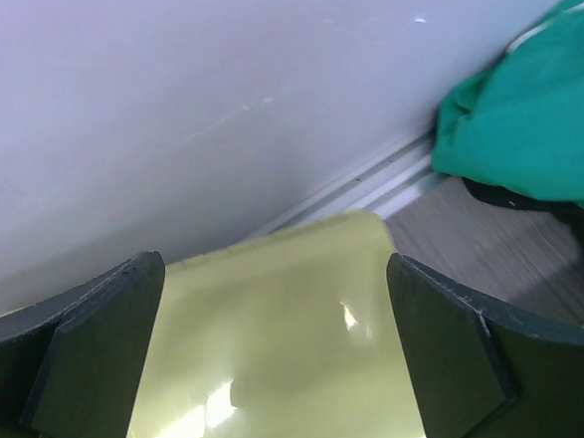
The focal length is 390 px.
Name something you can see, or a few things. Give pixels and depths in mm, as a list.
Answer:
- green cloth (531,124): 331 mm

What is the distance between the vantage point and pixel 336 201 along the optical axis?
0.43 meters

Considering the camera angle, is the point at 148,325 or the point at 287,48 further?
the point at 287,48

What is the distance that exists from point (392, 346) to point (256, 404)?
0.06 metres

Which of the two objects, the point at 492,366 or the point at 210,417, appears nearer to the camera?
the point at 492,366

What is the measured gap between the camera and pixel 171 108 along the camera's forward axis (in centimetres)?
20.2

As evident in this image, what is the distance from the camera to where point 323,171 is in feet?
1.31

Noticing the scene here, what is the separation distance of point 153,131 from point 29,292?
0.17 metres

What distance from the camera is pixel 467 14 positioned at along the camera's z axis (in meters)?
0.30

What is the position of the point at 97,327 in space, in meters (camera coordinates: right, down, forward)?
(-0.048, 0.027, 0.095)

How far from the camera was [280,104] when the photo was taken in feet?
0.84

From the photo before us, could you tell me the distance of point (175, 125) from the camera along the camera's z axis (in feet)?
0.71

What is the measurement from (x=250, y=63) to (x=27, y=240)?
0.17 m

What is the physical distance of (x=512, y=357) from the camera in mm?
73

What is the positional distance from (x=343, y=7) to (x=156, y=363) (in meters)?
0.20

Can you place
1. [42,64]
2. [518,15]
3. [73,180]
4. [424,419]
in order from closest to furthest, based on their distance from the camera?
[424,419]
[42,64]
[73,180]
[518,15]

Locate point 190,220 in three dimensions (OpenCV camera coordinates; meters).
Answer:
(-0.085, 0.001, 0.325)

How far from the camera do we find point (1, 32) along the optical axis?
0.413 feet
